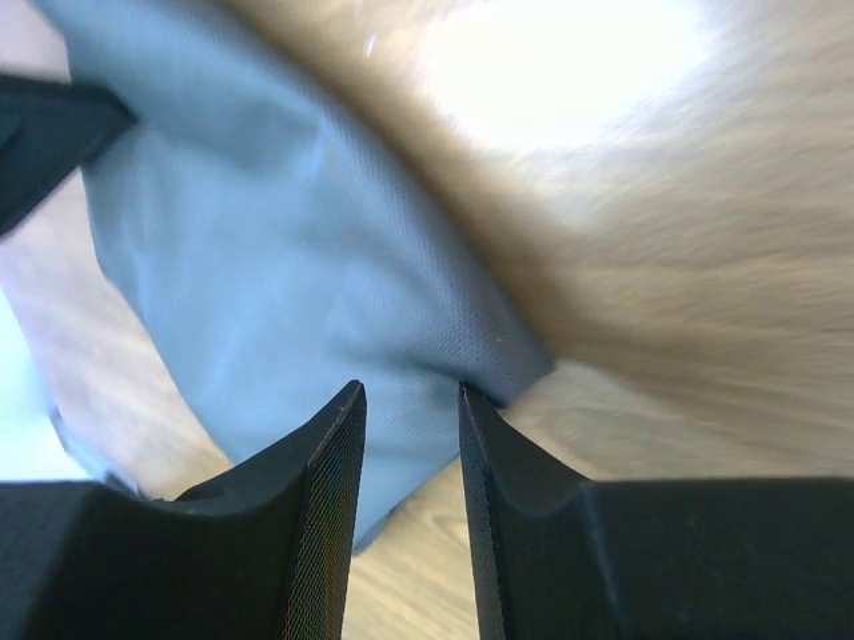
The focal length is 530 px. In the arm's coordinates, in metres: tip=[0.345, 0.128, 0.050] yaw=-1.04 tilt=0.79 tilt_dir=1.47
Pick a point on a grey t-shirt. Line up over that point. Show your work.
Grey t-shirt: pixel (295, 255)
Spot straight below the gripper: (440, 371)
Offset right in the image ≈ -0.071 m
Offset up in the image ≈ 0.022 m
Image right, in the arm's axes = (cos(yaw), sin(yaw)) = (cos(-1.04), sin(-1.04)) = (0.506, -0.862)
Image up, in the arm's axes = (-sin(yaw), cos(yaw)) = (0.862, 0.506)
Move = offset right * image right + offset up * image up = -0.071 * (0.506, -0.862) + 0.022 * (0.862, 0.506) = (-0.017, 0.072) m
Target = tip + move = (0.345, 0.128) + (-0.017, 0.072) = (0.328, 0.200) m
Distance to move = sqrt((-0.017)^2 + 0.072^2) = 0.074 m
Lined up before moving (within 0.02 m)? 0.074 >= 0.02, so no
